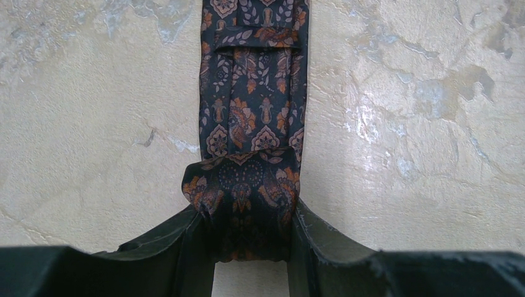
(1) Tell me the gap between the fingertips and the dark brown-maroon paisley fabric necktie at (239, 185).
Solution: 3.8 cm
